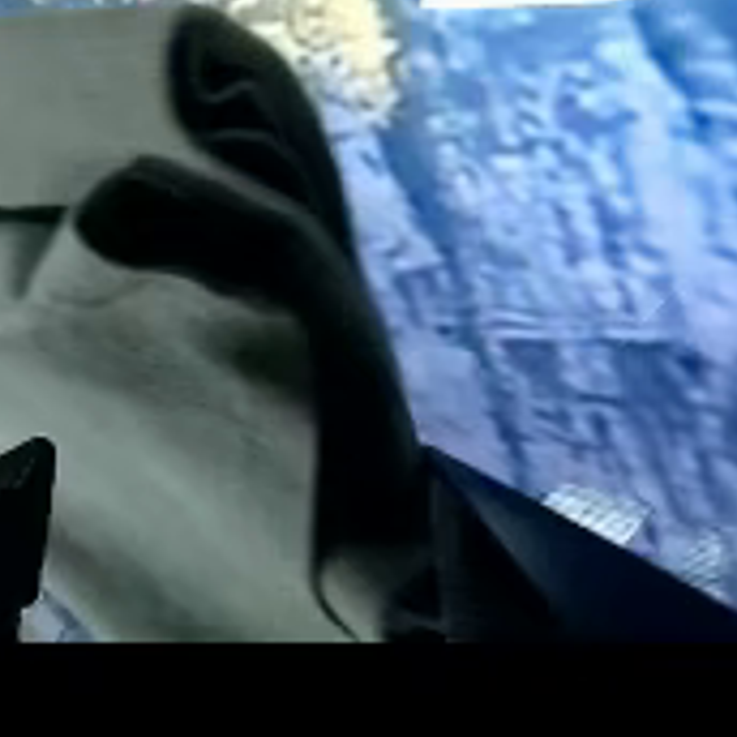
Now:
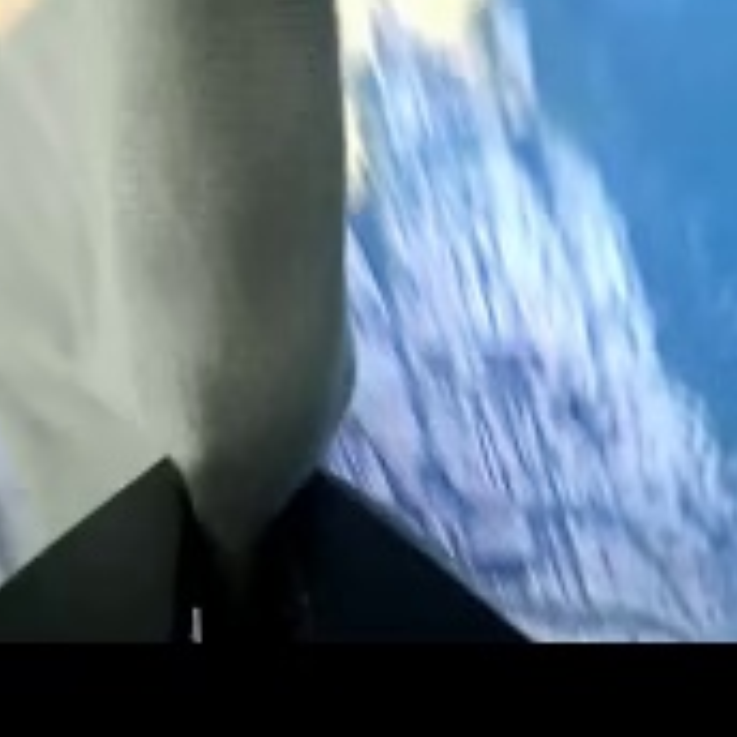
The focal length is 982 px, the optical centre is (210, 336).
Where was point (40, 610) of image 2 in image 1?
on the gripper
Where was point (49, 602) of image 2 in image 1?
on the gripper
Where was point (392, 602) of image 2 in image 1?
on the gripper
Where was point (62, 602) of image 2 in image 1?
on the gripper
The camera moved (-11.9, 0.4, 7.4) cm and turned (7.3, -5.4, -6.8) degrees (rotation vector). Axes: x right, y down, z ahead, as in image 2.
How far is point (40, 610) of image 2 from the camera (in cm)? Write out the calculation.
Match in image 1: it moves with the camera, so can't triangulate
Depth by eye ≈ 13.0 cm
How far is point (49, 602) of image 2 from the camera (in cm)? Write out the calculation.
Match in image 1: it moves with the camera, so can't triangulate
Depth by eye ≈ 13.1 cm
